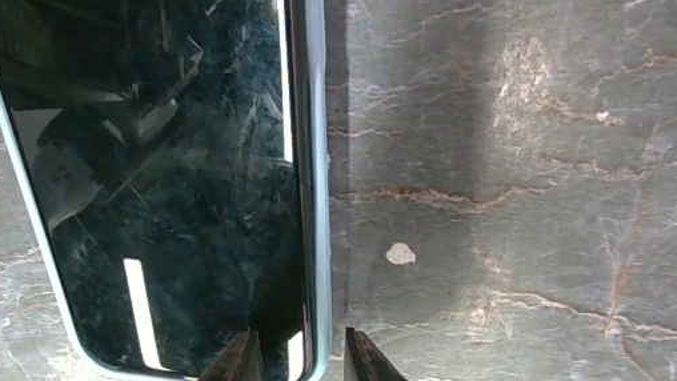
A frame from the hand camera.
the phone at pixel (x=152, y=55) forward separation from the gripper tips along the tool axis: 32 mm.
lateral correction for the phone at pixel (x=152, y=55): Left.
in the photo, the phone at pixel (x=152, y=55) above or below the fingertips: Above.
